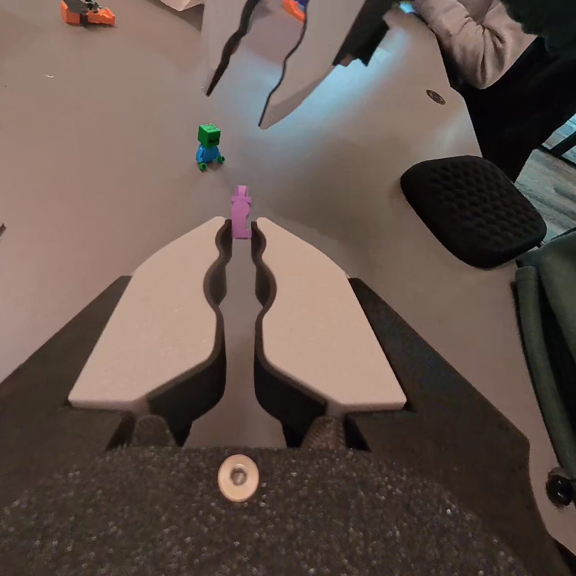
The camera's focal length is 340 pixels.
Determine whether the orange-and-grey small build @ x=86, y=7 is positioned at a distance of less than 40 cm from the camera. (Y/N)

Y

Now determine: the point at x=566, y=428 or the green-headed blue minifigure torso @ x=209, y=145, which is farther from the camera?

the point at x=566, y=428

i need the depth for the black chair armrest @ x=473, y=214
Roughly is fine.

35 cm

